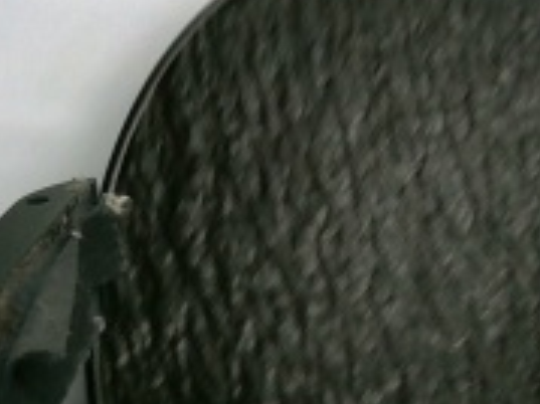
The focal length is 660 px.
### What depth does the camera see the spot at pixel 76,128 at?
Around 0.156 m.

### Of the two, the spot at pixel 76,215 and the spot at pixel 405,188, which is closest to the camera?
The spot at pixel 76,215.

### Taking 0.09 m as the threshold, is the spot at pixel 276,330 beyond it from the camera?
Yes.

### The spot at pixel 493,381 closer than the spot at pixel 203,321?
No.

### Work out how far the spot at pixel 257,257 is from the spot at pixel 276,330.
Around 0.017 m.

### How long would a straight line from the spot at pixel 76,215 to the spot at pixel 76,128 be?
Around 0.071 m.

